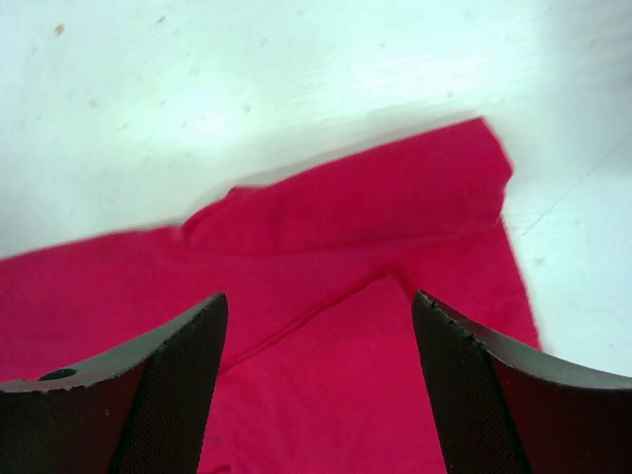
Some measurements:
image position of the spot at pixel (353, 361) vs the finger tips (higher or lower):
Lower.
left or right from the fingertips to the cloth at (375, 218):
Right.
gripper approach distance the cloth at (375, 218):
0.077 metres.
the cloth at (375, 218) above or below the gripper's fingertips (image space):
Above.
